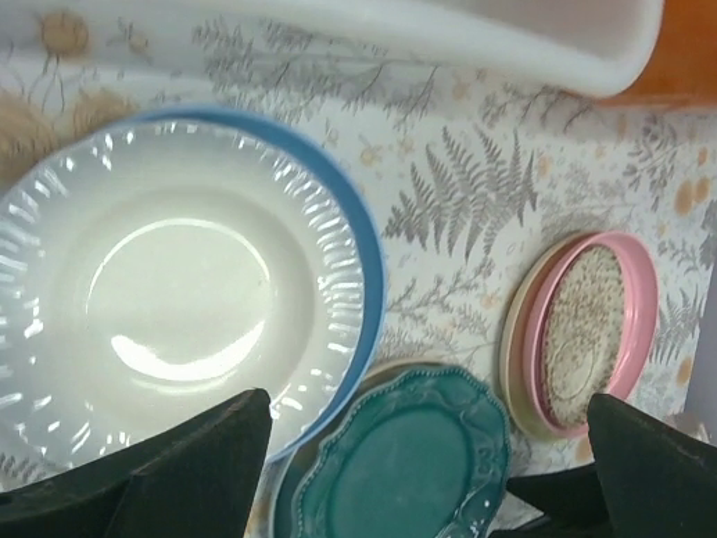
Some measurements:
Query: Looking at the image, is the teal plate at column 398, row 498 situated on the gripper's left or right?
Result: left
Query: If you want to line up with the pink plate at column 635, row 264, is it a left or a right move?
Result: right
Query: What's the sideways correction so the jaws line up with the cream-rimmed plate at column 180, row 266?
Result: left: 5.3 inches
Query: The cream-rimmed plate at column 180, row 266 — depth?
Result: 11.4 inches
